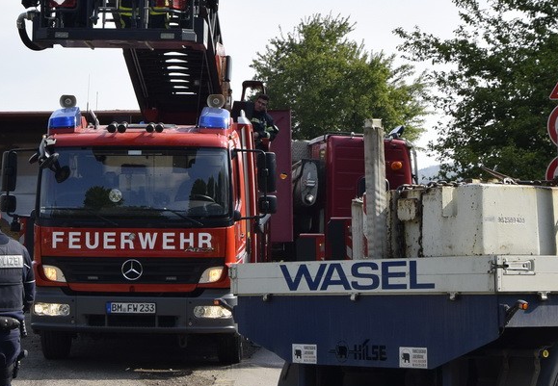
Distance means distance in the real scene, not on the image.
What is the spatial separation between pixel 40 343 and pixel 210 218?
3.09 metres

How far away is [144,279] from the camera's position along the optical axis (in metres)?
13.3

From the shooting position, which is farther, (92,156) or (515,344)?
(92,156)

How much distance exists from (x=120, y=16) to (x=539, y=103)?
6.51 m

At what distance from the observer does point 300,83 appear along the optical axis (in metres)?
55.3

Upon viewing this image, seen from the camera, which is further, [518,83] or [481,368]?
[518,83]

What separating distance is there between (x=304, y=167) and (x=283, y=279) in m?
9.83

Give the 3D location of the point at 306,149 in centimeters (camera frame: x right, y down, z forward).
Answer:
(43, -67, 1859)

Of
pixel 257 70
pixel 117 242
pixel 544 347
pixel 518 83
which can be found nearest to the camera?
pixel 544 347

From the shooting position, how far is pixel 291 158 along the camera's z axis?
57.0 feet

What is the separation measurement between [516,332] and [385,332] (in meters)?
0.74

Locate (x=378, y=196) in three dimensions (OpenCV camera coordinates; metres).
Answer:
(0.62, 0.02, 7.51)

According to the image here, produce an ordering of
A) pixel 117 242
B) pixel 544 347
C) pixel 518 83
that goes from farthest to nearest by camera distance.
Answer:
pixel 518 83 → pixel 117 242 → pixel 544 347

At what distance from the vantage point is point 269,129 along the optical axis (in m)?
16.3

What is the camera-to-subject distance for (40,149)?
44.7ft

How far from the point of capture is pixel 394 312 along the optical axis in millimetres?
6944

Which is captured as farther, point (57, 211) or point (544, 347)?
point (57, 211)

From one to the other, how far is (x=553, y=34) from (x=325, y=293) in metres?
11.9

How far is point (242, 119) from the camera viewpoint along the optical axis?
589 inches

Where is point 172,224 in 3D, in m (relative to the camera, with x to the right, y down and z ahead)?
(-1.17, 0.35, 13.28)

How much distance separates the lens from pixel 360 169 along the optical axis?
17.0 meters

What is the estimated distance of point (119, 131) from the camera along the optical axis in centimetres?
1374

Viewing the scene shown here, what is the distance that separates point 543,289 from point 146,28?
314 inches
